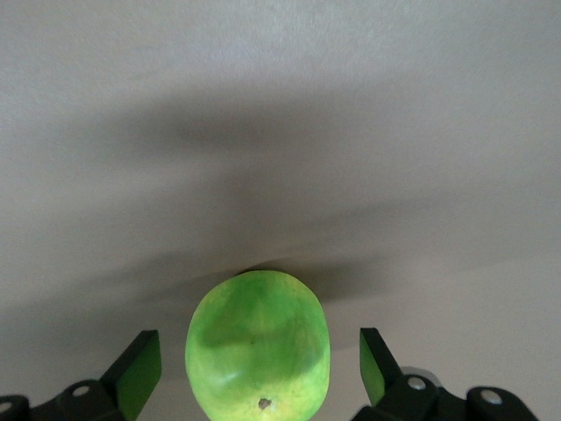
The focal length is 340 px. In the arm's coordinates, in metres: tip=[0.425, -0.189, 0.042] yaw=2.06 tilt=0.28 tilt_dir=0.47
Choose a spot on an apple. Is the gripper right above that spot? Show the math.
Apple: at (258, 346)
Spot straight below the gripper: (260, 335)
Error right in the picture ≈ 0.000 m
Error up in the picture ≈ 0.000 m
Picture right, in the arm's axes = (cos(yaw), sin(yaw)) = (cos(2.06), sin(2.06)) = (-0.470, 0.883)
Picture up, in the arm's axes = (-sin(yaw), cos(yaw)) = (-0.883, -0.470)
Move = error right * picture right + error up * picture up = 0.000 * (-0.470, 0.883) + 0.000 * (-0.883, -0.470) = (0.000, 0.000) m
Target = tip + move = (0.425, -0.189) + (0.000, 0.000) = (0.425, -0.189) m
Length of the move = sqrt(0.000^2 + 0.000^2) = 0.000 m
Lined up (within 0.02 m)? 0.000 < 0.02, so yes
